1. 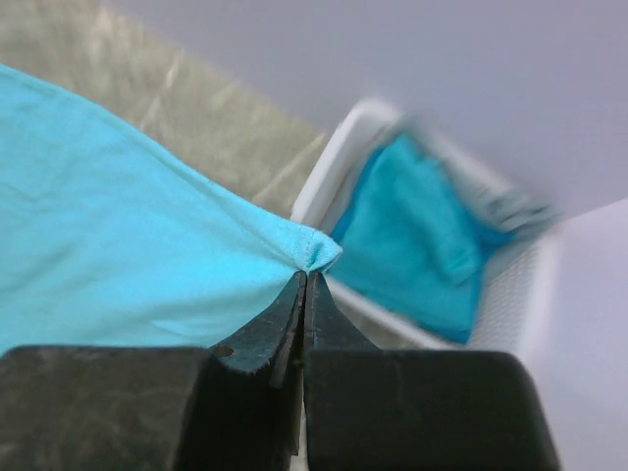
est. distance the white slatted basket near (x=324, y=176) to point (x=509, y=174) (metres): 0.268
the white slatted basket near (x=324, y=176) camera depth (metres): 0.461
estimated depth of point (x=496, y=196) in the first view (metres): 0.527
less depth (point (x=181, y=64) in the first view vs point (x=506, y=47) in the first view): point (x=506, y=47) in the first view
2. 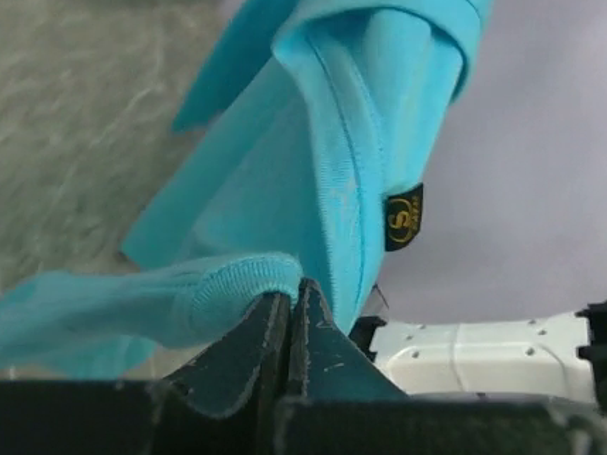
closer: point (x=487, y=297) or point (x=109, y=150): point (x=109, y=150)
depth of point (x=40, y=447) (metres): 0.032
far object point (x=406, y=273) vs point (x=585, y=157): point (x=406, y=273)
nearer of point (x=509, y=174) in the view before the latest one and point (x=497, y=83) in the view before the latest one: point (x=497, y=83) in the view before the latest one
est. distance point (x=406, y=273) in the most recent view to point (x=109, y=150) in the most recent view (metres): 0.477
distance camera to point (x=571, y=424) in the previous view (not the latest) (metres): 0.401
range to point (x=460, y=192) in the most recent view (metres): 0.767
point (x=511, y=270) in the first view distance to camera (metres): 0.567
